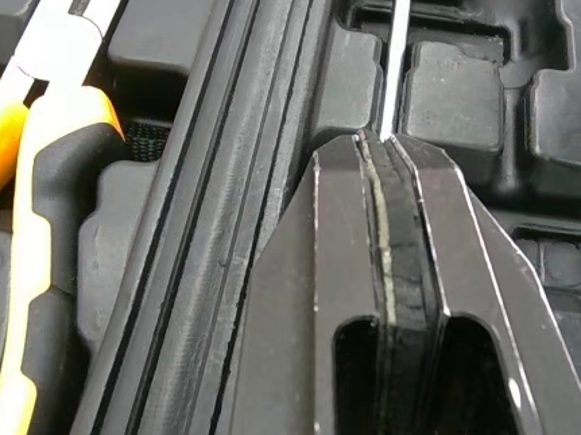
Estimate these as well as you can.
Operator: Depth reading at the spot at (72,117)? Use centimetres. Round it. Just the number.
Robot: 11
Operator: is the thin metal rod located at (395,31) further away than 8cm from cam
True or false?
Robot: true
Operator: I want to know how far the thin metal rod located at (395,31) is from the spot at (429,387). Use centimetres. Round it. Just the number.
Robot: 10
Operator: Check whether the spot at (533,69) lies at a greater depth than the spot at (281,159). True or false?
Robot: true
